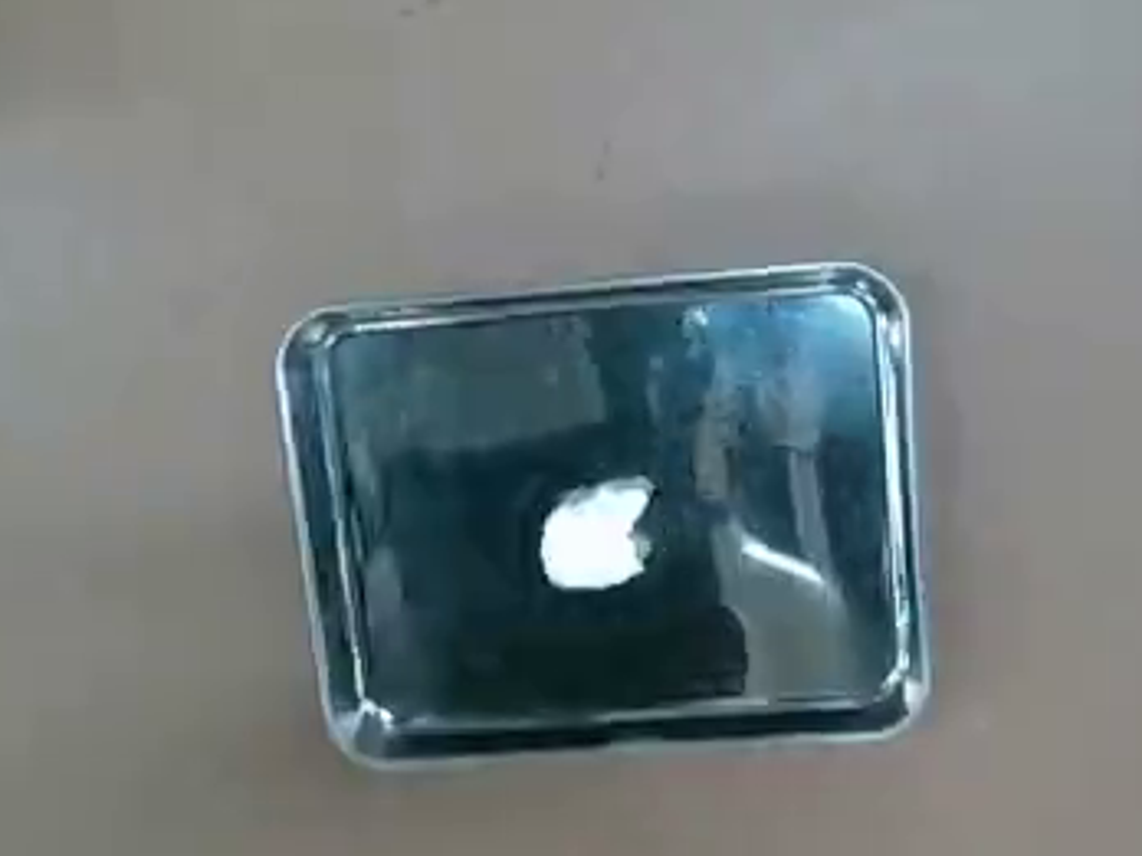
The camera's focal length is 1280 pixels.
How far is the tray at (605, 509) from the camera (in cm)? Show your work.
Real size ≈ 26.9 cm
Edge pixels: (298, 533), (914, 496)
Apparent size = sqrt((914 - 298)^2 + (533 - 496)^2) = 617 px
Depth = focal length * real size / apparent size = 1280 * 26.9 / 617 = 55.8 cm
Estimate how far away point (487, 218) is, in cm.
54.0
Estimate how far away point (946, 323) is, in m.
0.535
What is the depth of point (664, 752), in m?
0.573
